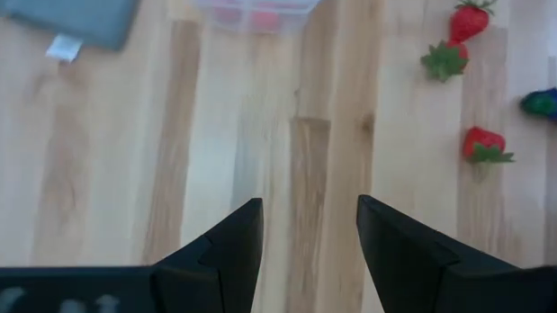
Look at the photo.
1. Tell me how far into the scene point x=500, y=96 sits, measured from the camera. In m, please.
0.291 meters.
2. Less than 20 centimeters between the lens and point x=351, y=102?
No.
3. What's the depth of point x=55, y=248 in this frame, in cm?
26.3 centimeters.
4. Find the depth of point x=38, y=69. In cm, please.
27.6 centimeters.
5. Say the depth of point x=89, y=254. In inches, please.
10.4 inches.
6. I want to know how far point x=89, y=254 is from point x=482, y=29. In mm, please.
422 millimeters.
